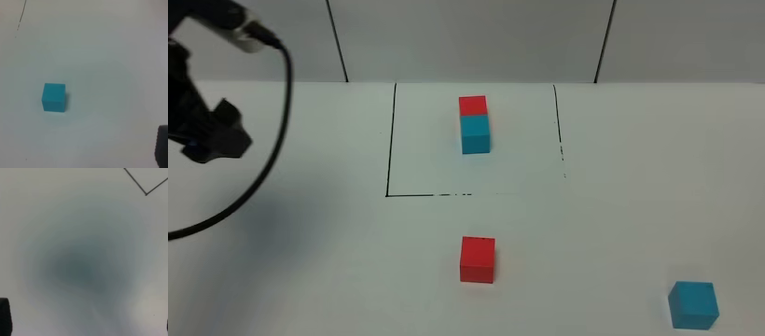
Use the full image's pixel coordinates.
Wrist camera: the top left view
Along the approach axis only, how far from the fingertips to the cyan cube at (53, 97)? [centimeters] Approximately 24.7 centimeters.
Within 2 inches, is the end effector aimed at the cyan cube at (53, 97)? no
